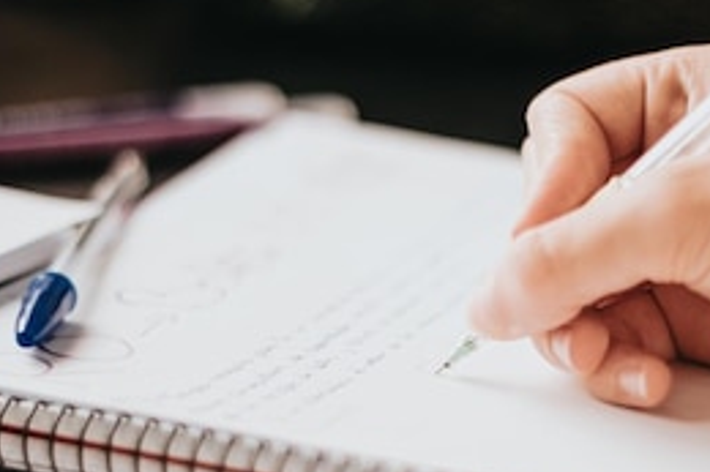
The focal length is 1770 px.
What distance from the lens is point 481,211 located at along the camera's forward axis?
2.31 ft

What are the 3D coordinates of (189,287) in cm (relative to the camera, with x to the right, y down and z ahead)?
(-6, 2, 62)

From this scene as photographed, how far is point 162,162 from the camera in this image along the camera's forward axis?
822 mm

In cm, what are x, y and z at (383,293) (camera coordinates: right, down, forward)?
(1, 2, 62)

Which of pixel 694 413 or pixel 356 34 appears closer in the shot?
pixel 694 413

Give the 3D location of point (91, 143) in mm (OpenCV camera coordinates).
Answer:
(-119, -42, 812)

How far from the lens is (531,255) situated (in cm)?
54

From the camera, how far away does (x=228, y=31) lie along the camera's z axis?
1.02 metres

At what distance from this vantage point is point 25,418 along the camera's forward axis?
20.1 inches

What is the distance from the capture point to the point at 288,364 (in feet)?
1.81

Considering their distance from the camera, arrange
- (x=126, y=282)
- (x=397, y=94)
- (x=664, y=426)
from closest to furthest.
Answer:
(x=664, y=426)
(x=126, y=282)
(x=397, y=94)

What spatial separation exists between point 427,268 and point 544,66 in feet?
1.11

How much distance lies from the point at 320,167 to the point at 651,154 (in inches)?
8.5

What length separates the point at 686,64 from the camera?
0.62 m

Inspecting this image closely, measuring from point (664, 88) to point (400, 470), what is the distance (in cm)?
22

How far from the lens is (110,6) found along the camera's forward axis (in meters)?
1.12

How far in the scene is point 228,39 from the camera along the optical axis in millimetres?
1027

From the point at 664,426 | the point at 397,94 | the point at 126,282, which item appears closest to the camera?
the point at 664,426

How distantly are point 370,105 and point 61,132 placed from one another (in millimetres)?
169

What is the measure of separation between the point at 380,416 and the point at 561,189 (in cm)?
12

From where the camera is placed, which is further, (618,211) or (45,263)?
(45,263)

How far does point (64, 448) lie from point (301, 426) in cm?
7

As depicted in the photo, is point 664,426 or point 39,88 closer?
point 664,426
